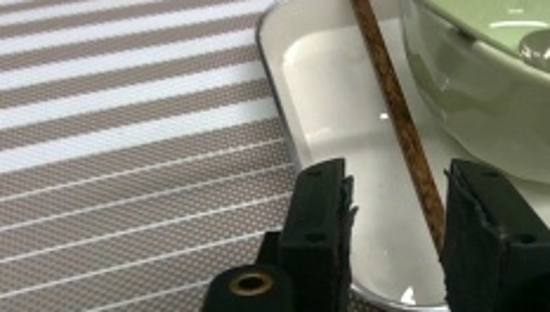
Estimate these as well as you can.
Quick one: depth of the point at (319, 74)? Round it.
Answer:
8 inches
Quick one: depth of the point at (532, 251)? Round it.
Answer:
3 inches
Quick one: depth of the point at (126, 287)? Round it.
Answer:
6 inches
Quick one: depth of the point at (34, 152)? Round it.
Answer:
8 inches
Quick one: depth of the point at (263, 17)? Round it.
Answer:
8 inches
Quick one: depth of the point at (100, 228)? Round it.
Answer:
7 inches
